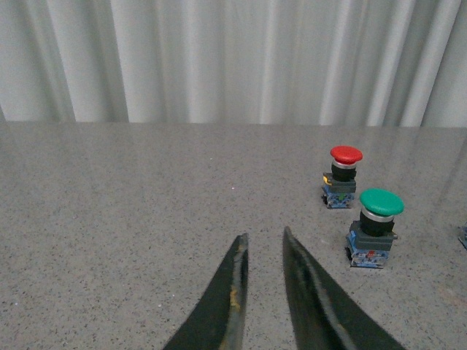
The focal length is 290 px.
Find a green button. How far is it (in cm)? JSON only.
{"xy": [381, 202], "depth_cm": 26.7}
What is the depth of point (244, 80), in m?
0.65
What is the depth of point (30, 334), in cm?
23.4
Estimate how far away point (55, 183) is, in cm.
44.1
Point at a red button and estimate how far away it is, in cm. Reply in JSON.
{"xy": [346, 154], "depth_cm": 35.2}
